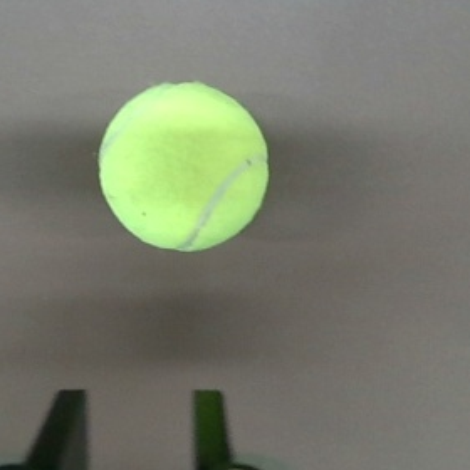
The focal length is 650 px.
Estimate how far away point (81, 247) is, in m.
0.294
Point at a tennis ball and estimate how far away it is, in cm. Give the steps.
Location: (182, 156)
Opposite edges: (99, 167), (267, 167)
Span in pixels = 267 - 99 = 168 px
Real span: about 6.3 cm
Distance = focal length * real span / span in pixels = 650 * 6.3 / 168 = 24.4 cm
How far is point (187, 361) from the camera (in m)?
0.306
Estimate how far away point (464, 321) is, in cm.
30.0
